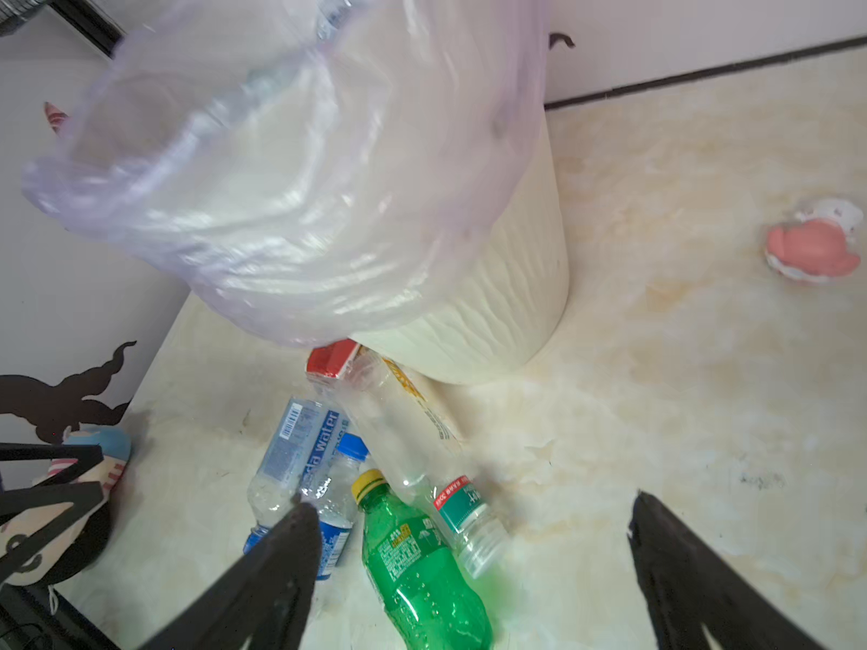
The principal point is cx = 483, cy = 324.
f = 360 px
Assuming camera axes x right, y down, z forward, what's the position vector of the green bottle with respect to the gripper fingertips, in cm? -> [-4.4, 12.9, 18.6]
Give the vector from the gripper fingertips to the pink toy in cm, in the camera frame with x right, y down, z forward. -> [26.4, -9.9, 19.3]
